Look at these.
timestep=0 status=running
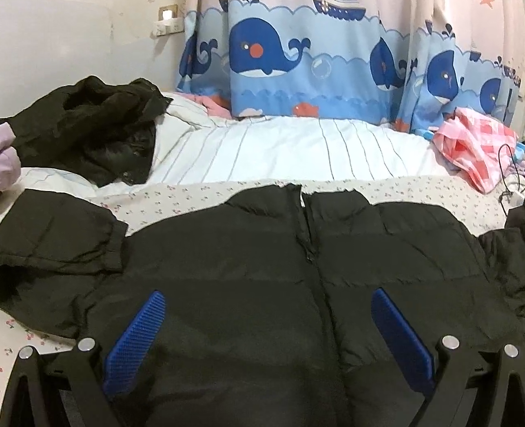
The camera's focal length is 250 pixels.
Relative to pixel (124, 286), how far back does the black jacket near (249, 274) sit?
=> 5.5 centimetres
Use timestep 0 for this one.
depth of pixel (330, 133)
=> 71.2 centimetres
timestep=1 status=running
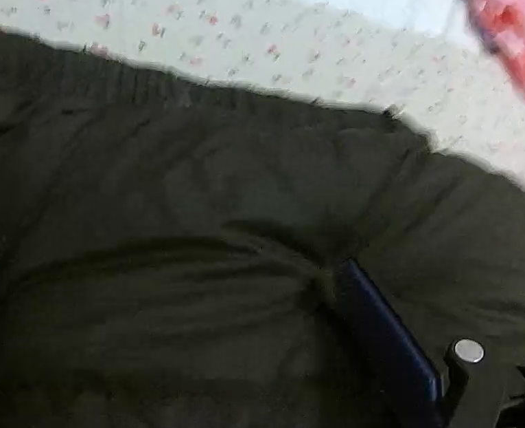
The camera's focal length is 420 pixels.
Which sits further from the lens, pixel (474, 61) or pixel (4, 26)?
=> pixel (474, 61)
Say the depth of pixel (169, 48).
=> 30.2 centimetres
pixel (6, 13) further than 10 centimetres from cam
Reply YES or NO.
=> YES
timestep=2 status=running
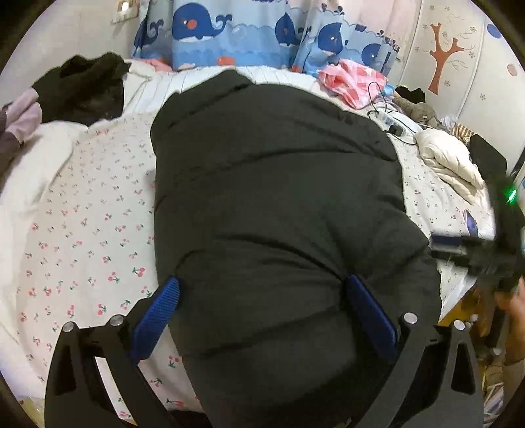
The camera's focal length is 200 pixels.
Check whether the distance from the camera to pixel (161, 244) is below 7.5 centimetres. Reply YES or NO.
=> NO
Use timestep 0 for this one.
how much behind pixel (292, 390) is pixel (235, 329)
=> 5.9 centimetres
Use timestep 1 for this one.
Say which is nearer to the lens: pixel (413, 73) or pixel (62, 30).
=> pixel (62, 30)
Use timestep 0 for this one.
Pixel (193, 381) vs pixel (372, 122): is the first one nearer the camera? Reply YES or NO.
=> YES
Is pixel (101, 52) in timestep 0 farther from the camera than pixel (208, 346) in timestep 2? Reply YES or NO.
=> YES
